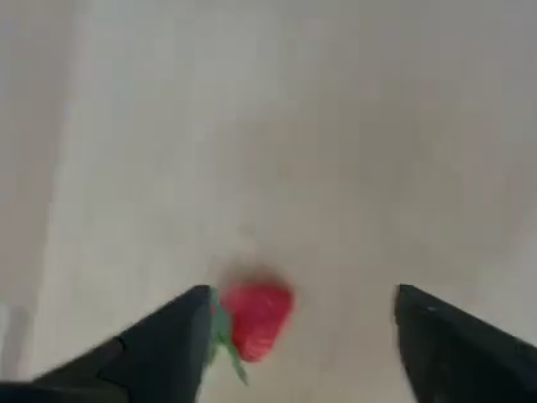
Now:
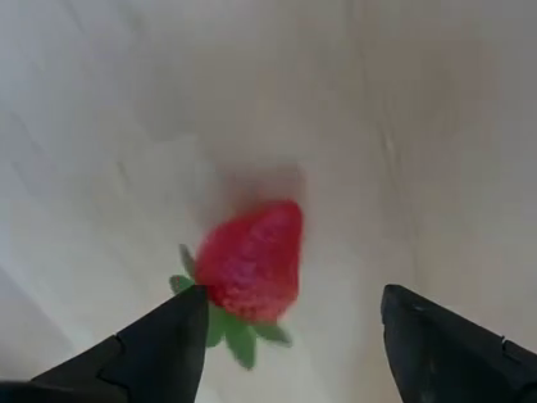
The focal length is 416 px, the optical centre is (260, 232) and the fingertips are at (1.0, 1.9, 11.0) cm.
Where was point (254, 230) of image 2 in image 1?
[255, 297]
